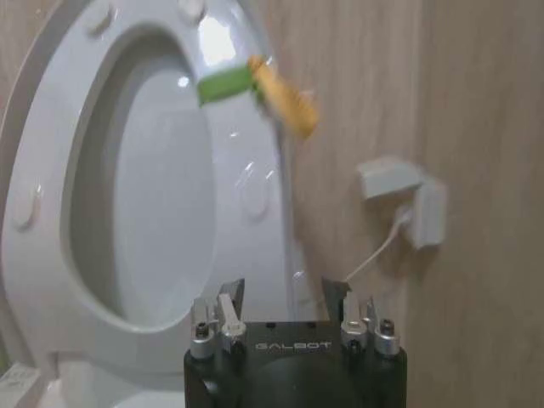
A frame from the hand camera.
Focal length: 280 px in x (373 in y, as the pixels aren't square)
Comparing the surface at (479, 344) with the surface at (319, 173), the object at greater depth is the surface at (319, 173).
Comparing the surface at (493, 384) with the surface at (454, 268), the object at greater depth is the surface at (454, 268).
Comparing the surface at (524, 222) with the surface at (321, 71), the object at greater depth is the surface at (321, 71).
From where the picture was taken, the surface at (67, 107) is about 366 mm away.
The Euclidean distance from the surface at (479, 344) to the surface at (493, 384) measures 46 mm.
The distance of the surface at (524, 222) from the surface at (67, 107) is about 628 mm.
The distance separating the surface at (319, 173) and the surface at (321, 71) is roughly 177 mm.
